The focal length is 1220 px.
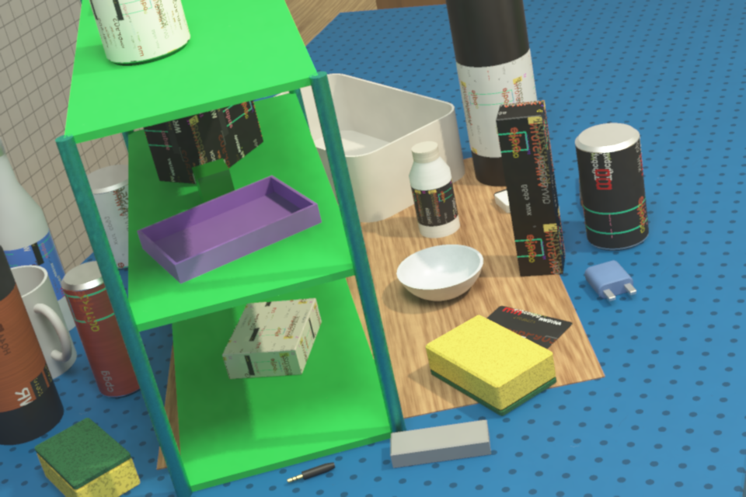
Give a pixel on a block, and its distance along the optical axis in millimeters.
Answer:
[213, 179], 1150 millimeters

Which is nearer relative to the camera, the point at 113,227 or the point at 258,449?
the point at 258,449

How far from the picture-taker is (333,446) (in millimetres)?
1072

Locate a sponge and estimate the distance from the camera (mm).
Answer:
[491, 364], 1089 mm

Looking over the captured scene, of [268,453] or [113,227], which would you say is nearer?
[268,453]

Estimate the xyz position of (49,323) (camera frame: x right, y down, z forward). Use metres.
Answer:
(-0.336, 0.078, 1.266)

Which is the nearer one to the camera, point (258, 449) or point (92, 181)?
point (258, 449)

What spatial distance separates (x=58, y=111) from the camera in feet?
5.768

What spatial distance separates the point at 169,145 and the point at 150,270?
18.5cm

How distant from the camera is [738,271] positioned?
121.1 cm

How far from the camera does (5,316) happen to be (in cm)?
113.5

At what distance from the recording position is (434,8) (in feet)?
7.073

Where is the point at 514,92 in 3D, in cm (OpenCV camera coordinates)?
(16.4, -18.2, 142.0)

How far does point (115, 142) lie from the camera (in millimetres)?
1888

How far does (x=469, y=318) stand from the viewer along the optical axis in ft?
4.032

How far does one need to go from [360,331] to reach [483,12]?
401 mm

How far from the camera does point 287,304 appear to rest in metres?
1.250

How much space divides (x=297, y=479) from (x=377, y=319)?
159 millimetres

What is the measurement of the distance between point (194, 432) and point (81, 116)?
0.339 m
